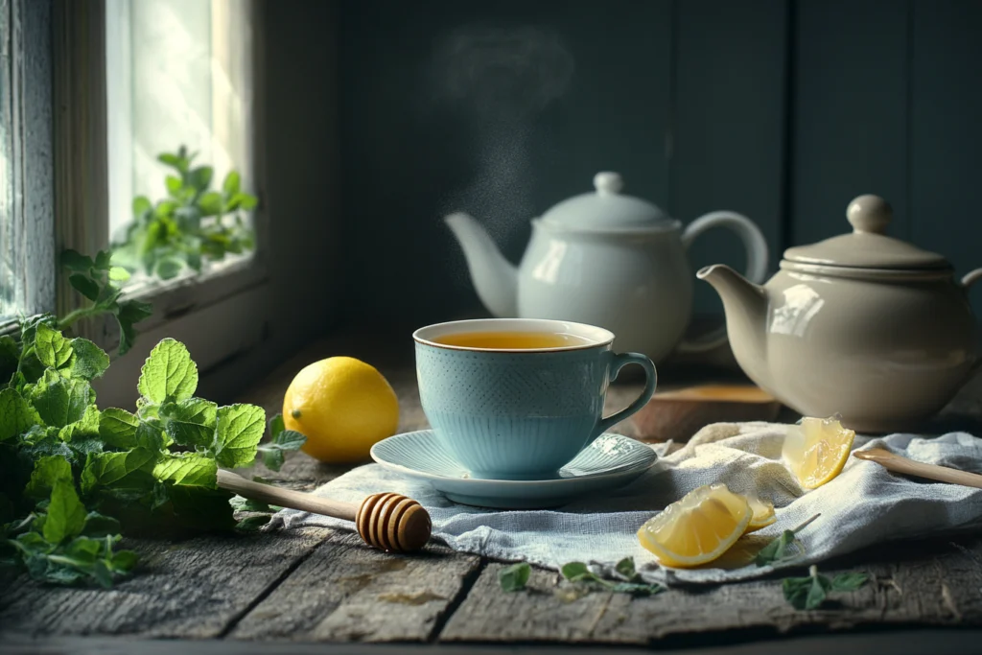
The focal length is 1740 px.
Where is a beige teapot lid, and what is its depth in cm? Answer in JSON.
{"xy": [867, 244], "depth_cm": 105.4}
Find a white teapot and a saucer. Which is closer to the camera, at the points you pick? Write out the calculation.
White teapot: at (604, 267), depth ~ 124.4 cm
Saucer: at (517, 493), depth ~ 85.5 cm
Compare the depths: 85.5 < 124.4
Answer: saucer
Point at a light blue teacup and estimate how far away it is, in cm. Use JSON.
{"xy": [521, 395], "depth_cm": 85.6}
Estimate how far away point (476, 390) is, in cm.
86.0
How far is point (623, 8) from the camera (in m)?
1.74
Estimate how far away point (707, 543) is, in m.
0.78
